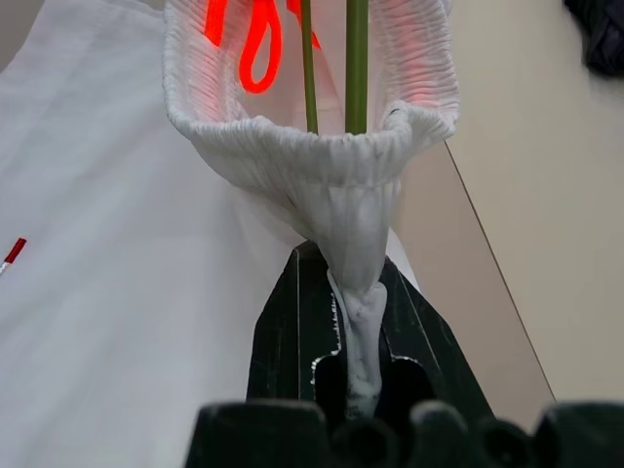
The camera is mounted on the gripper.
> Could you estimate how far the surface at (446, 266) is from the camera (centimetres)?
Maybe 23.8 centimetres.
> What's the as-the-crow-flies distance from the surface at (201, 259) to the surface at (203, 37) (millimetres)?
It's about 117 millimetres.
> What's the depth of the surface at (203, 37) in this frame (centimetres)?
Close to 9.7 centimetres.
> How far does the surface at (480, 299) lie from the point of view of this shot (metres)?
About 0.238 metres from the camera.
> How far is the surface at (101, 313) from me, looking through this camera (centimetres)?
Its depth is about 17.1 centimetres.
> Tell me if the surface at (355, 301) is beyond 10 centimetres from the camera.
No
